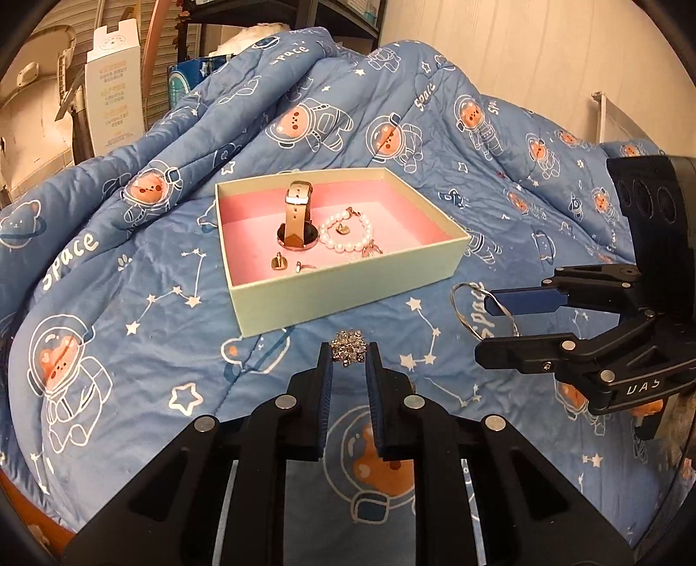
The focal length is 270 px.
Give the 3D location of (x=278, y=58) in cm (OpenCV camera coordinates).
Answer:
(-10.4, -33.8, 29.2)

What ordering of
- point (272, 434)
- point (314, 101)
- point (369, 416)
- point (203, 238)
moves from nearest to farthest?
1. point (272, 434)
2. point (369, 416)
3. point (203, 238)
4. point (314, 101)

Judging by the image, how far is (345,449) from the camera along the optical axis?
126 mm

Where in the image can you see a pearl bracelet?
[348, 237]

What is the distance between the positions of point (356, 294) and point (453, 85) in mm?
434

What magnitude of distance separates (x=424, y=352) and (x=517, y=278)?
0.563ft

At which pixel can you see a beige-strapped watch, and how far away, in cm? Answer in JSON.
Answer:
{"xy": [298, 217], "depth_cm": 21.4}

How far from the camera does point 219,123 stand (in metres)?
0.251

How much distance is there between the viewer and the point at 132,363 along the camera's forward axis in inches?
4.99

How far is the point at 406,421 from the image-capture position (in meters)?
0.073

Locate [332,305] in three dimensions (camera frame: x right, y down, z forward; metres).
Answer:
(-0.010, 0.017, 0.187)

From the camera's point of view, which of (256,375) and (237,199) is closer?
(256,375)

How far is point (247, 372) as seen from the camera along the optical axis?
0.151m

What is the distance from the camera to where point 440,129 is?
15.48 inches

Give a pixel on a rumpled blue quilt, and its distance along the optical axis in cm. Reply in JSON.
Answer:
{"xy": [130, 304], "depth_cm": 15.7}

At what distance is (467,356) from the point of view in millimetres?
184

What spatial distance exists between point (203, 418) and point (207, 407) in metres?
0.078

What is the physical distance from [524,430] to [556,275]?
116 mm

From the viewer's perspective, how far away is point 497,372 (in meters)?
0.176

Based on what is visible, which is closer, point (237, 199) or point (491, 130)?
point (237, 199)

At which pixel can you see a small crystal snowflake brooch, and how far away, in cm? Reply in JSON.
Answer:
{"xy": [348, 350], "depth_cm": 12.4}
